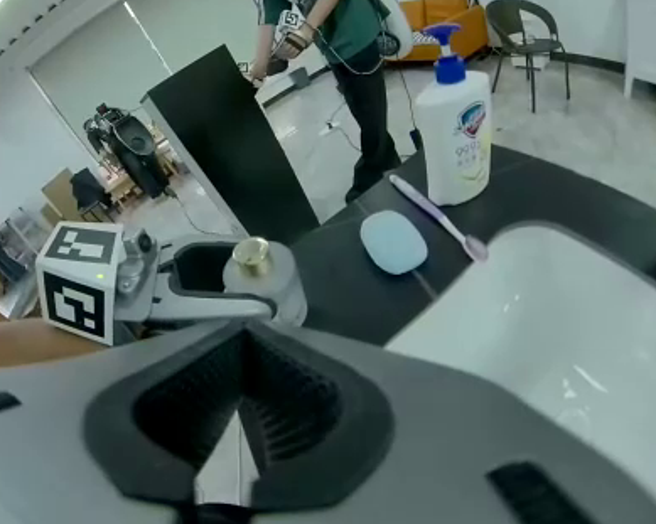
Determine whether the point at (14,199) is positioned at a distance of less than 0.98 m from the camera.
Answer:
No
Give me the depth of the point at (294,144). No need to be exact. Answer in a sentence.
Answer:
That's 2.1 m.
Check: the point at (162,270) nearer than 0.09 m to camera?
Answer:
No
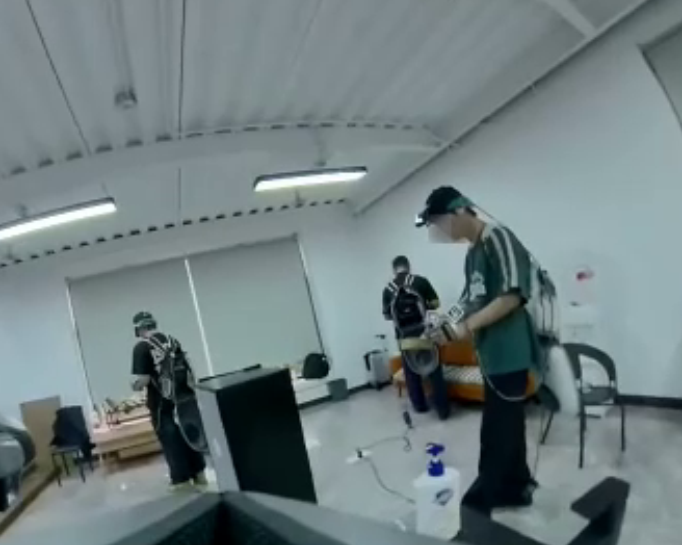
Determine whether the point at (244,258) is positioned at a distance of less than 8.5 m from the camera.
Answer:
Yes
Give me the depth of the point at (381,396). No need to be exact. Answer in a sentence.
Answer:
That's 3.9 m.
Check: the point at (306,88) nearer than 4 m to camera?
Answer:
Yes
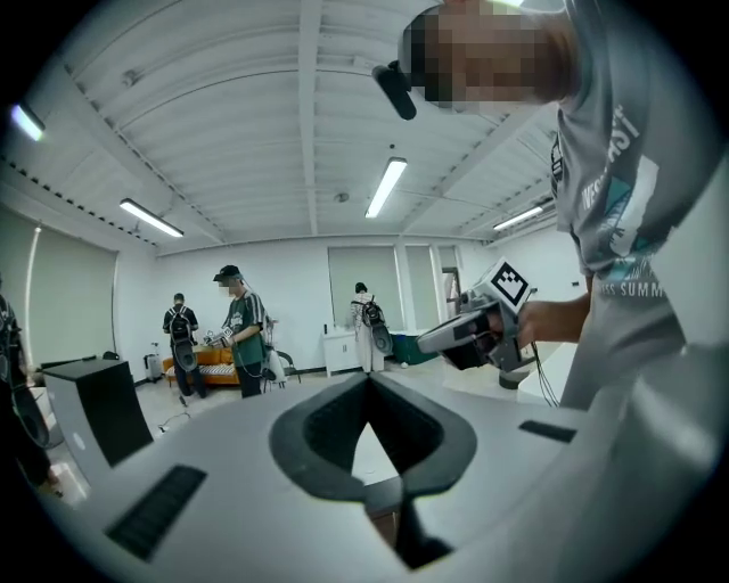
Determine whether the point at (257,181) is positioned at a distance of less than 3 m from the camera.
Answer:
Yes
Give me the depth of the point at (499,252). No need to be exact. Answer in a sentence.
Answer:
That's 4.2 m.
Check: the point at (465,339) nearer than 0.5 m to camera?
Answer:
Yes
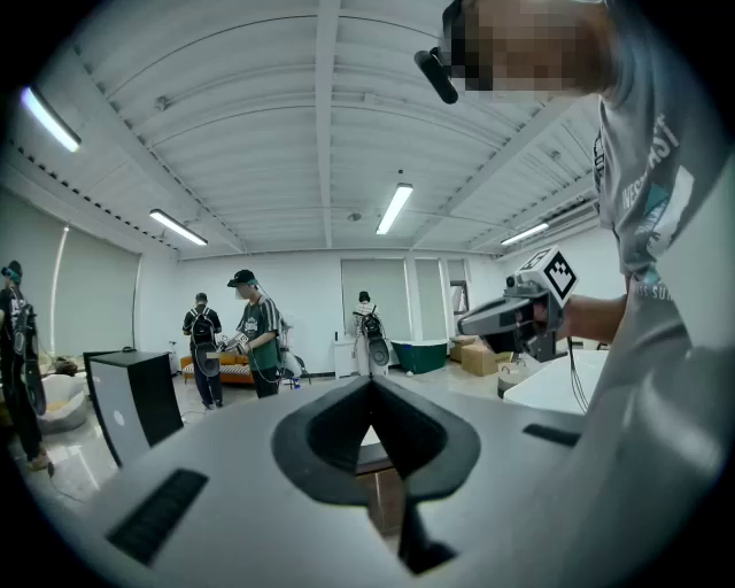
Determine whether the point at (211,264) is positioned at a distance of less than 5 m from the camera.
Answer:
Yes
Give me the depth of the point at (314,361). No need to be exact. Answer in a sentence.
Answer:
That's 3.1 m.
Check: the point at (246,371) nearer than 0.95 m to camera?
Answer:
No
